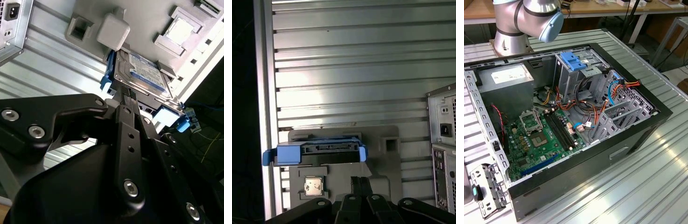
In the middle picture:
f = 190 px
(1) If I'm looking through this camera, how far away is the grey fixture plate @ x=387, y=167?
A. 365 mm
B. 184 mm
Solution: A
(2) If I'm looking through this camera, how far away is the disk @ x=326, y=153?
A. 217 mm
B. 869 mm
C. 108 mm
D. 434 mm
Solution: A
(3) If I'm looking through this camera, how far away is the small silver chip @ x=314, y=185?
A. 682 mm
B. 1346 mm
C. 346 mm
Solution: C
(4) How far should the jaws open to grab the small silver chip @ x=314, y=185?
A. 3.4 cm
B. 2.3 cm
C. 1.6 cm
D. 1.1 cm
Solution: A
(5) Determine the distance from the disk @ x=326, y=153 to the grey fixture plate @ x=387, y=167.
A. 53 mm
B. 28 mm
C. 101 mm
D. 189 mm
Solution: D
